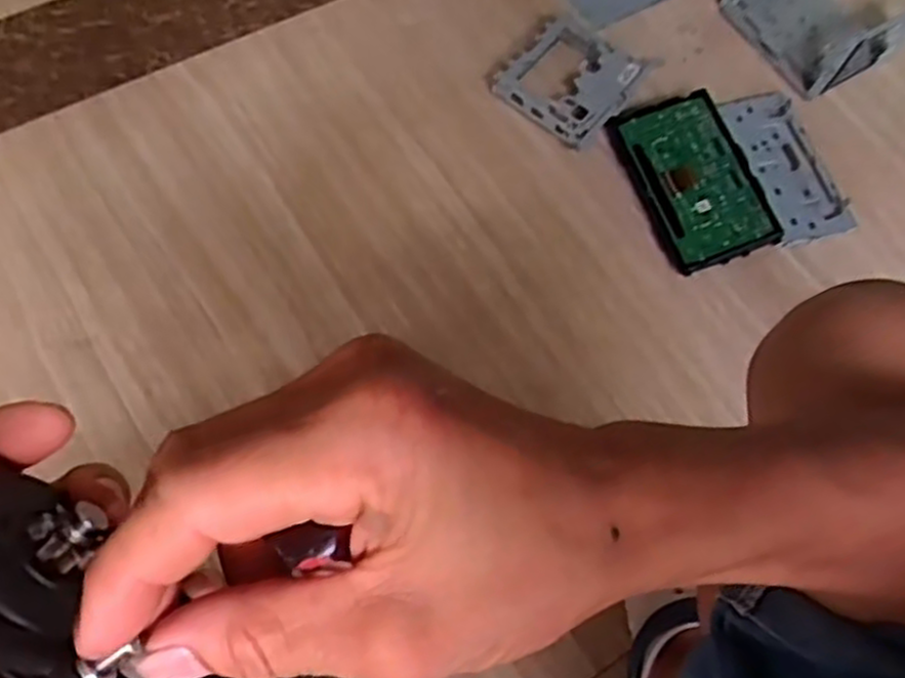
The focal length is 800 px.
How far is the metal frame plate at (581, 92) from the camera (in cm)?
89.2
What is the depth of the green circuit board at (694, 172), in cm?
85.6
